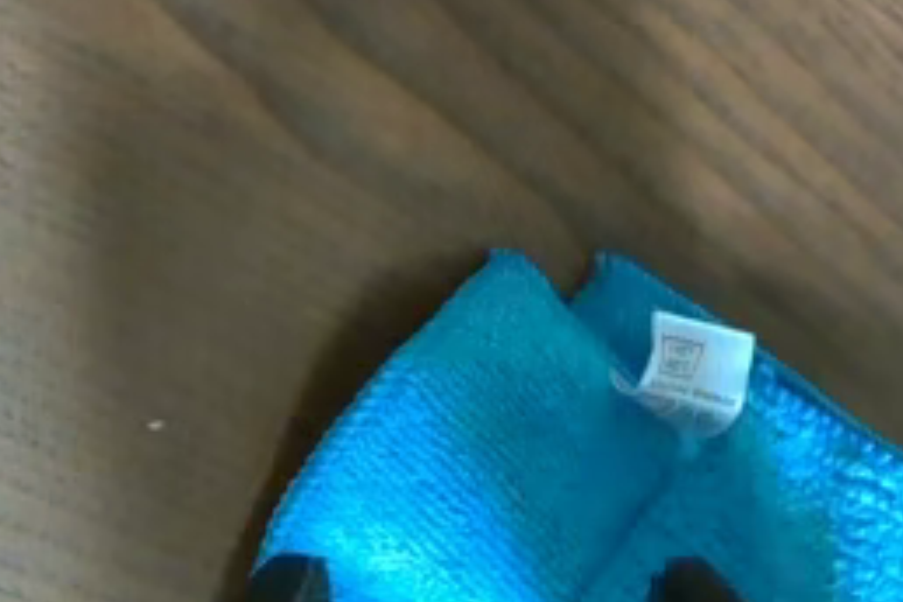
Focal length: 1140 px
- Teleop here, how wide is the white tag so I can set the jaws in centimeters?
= 1.7
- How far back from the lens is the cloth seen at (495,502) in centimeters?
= 19.5
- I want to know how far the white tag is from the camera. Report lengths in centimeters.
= 20.1
